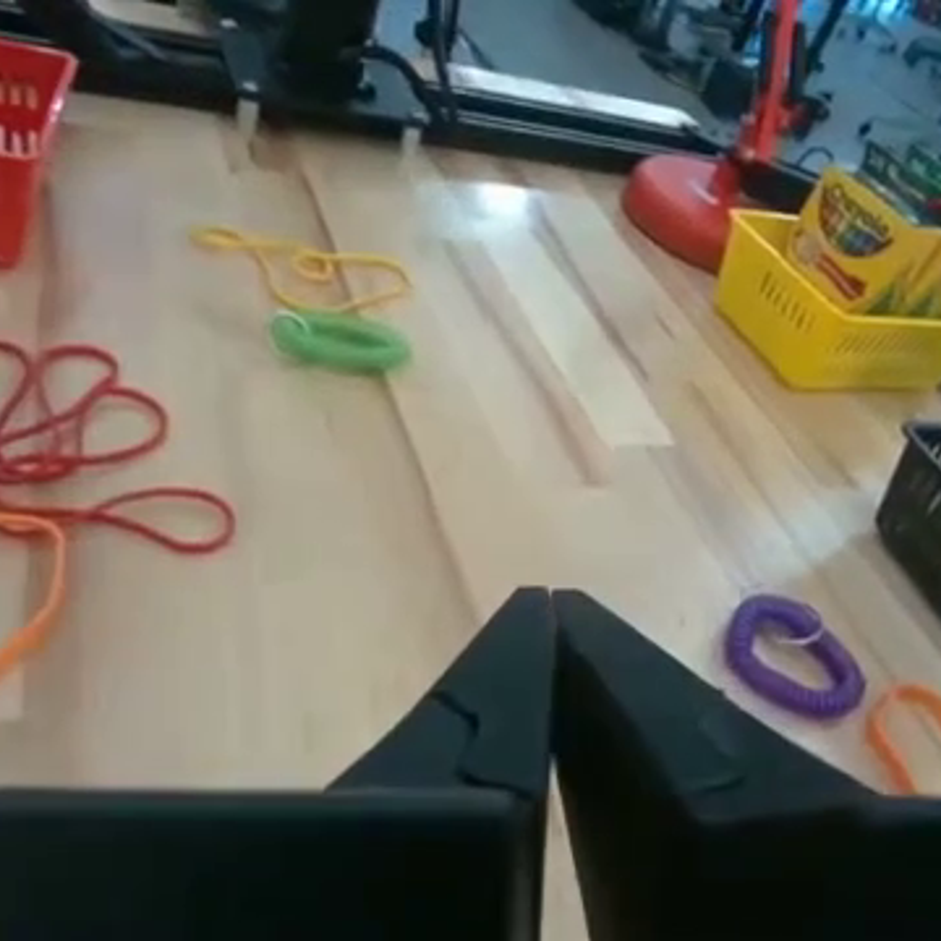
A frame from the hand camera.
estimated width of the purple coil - 5.3 cm
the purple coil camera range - 32.2 cm
